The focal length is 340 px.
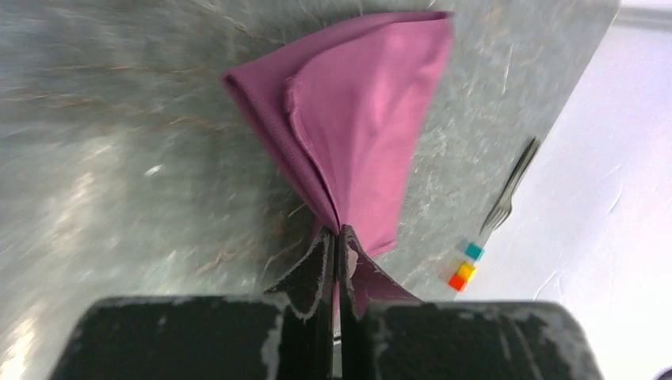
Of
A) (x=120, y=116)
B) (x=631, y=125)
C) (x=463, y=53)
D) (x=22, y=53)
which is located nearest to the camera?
(x=22, y=53)

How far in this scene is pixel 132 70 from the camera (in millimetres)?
147

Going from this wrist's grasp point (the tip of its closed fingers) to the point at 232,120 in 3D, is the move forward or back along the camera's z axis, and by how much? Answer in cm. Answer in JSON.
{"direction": "forward", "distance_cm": 4.2}

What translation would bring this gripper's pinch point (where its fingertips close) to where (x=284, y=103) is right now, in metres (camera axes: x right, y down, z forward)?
(-0.027, -0.064, 0.028)

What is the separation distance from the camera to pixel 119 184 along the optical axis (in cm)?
16.4

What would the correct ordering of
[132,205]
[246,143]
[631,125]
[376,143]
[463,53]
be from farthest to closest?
[631,125] → [463,53] → [376,143] → [246,143] → [132,205]

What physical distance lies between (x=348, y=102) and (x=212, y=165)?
0.305ft

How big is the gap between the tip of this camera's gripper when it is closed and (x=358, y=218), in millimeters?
162

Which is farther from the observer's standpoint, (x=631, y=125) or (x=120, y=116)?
(x=631, y=125)

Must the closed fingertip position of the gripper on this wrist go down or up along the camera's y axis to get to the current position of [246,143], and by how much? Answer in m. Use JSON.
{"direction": "up", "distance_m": 0.047}

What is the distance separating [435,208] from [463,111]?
0.442 ft

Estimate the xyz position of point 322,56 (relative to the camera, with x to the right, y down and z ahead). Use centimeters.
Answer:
(-1.1, -7.8, 19.8)

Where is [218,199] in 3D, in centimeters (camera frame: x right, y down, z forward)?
(-7.5, 0.5, 20.8)

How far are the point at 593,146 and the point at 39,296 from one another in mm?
873

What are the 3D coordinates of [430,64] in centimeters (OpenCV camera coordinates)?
(7.5, -10.7, 28.8)

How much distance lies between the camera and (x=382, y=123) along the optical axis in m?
0.270

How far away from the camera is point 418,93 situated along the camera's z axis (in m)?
0.295

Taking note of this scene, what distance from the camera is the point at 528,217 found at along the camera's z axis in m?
0.750

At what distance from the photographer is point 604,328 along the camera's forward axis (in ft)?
2.128

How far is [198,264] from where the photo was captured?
0.722 ft

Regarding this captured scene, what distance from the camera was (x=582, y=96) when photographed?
0.731 m

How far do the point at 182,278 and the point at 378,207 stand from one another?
0.183m

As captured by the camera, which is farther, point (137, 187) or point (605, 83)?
point (605, 83)

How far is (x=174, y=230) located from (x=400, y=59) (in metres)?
0.194

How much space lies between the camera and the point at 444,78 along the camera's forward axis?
0.325 meters

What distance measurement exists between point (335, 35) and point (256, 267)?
17.3cm
